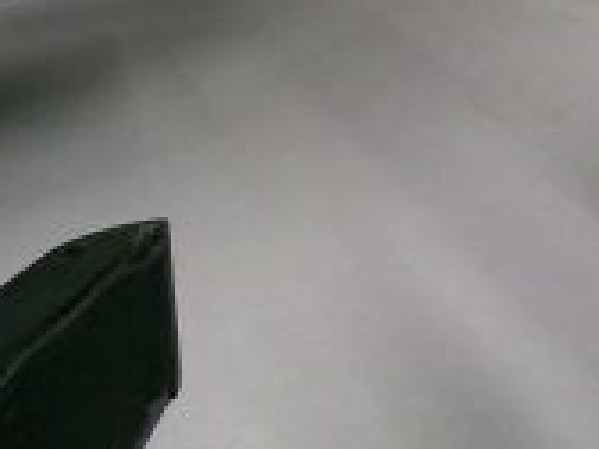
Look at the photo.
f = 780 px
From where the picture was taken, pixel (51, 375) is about 0.071m away.
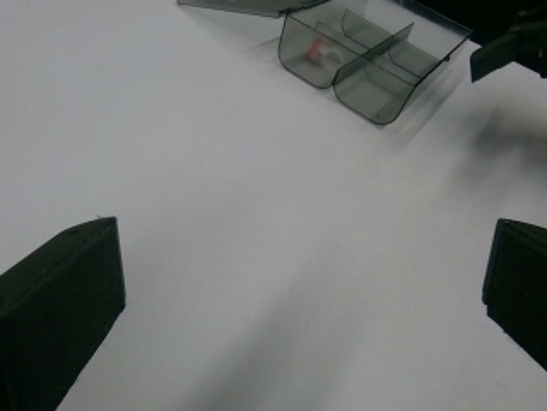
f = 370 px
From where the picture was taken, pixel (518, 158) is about 0.336m away.
